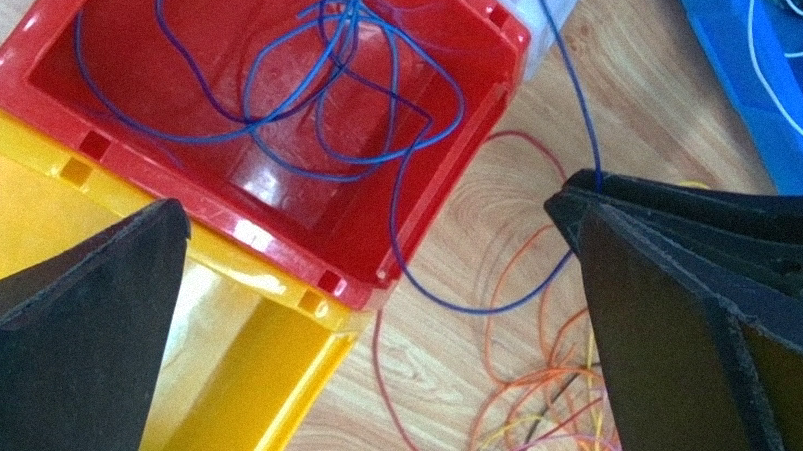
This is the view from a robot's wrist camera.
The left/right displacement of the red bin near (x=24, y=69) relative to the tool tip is 98 mm to the left.
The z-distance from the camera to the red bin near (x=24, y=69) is 191 mm.
